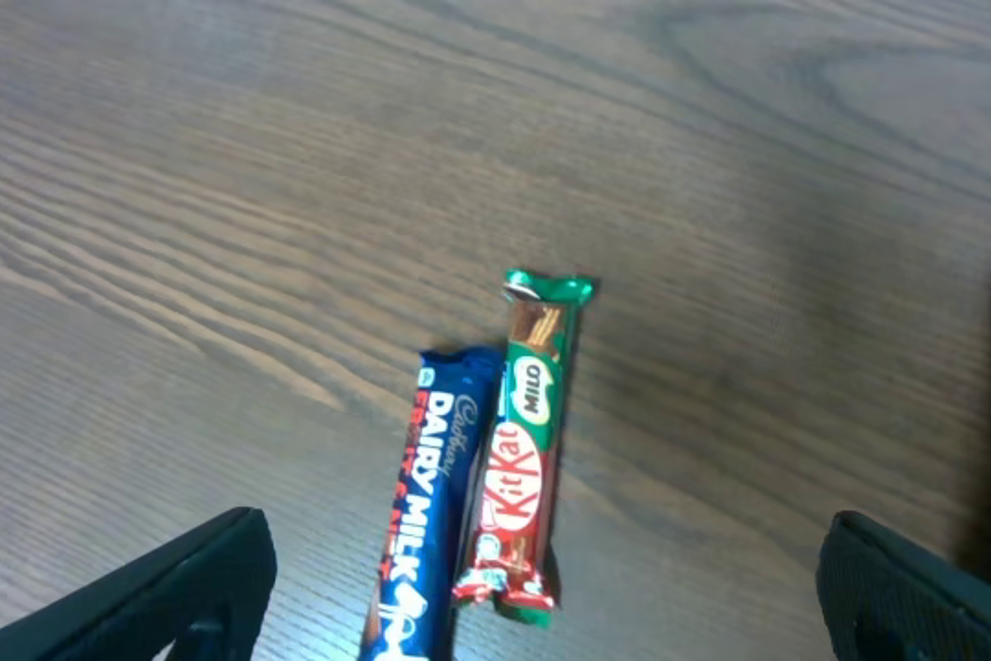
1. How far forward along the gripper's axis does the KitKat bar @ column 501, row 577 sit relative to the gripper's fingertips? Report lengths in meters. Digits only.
0.092
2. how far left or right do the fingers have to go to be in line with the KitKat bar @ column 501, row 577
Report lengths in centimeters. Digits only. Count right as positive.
-1.4
